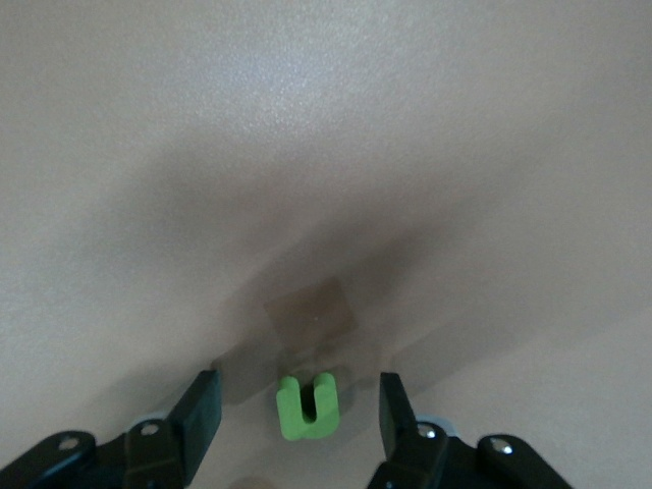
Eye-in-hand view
Q: Which is the far one, the spot at [229, 391] or the spot at [278, 19]?
[A] the spot at [229, 391]
[B] the spot at [278, 19]
A: [A]
Q: Let me know how far beyond the spot at [239, 44] the spot at [608, 426] sits along the viewing direction.
[A] 0.9 inches
[B] 1.6 inches
[C] 0.6 inches
A: [B]
Q: What depth does the camera see the spot at [280, 32] at?
[A] 2.3 inches
[B] 5.0 inches
A: [B]
Q: Checking: how far is the spot at [66, 72] from my camera right now?
[A] 8.6 inches
[B] 1.7 inches
[C] 5.0 inches
[D] 2.9 inches
A: [C]
Q: What's the camera depth reading for the spot at [325, 153]?
[A] 5.4 inches
[B] 8.5 inches
A: [A]
Q: Distance, the spot at [278, 19] to the spot at [66, 72]?
[A] 2.8 inches
[B] 1.8 inches
[C] 4.3 inches
[D] 6.6 inches
A: [A]
Q: How far is the spot at [325, 153] to the spot at [280, 32]?
[A] 1.6 inches
[B] 0.7 inches
[C] 1.0 inches
[D] 2.6 inches
A: [A]
